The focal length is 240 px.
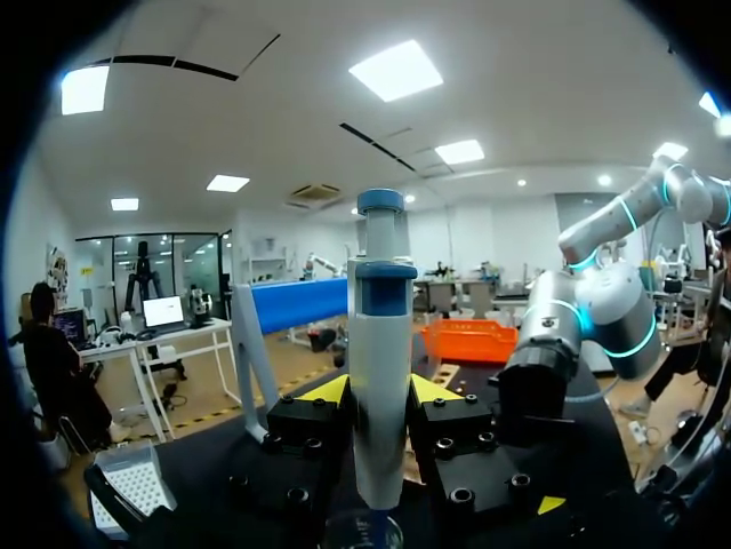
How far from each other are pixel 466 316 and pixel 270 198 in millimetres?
4137

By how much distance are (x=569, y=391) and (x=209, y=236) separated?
6.56 m

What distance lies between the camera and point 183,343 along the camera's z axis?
3.02 m

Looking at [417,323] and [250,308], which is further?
[417,323]

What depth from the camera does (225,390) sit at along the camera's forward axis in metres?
1.79

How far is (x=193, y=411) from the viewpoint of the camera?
1.43m

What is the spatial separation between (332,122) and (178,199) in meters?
3.25

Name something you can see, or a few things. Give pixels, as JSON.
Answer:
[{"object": "upright pipette", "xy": [379, 332]}]

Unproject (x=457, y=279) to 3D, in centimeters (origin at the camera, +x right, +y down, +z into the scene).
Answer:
(150.8, -12.4, 439.9)

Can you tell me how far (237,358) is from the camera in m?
0.31

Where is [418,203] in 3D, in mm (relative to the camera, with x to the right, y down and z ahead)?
(944, -1897, 5264)

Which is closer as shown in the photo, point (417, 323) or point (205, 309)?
point (205, 309)

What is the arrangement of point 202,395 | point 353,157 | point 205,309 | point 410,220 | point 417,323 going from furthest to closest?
1. point 410,220
2. point 417,323
3. point 353,157
4. point 202,395
5. point 205,309

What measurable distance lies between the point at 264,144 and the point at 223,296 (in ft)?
13.81

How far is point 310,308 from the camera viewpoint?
0.38 metres

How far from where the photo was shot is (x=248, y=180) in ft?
10.17

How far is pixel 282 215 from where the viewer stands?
501.0 cm

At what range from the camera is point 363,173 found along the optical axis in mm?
3587
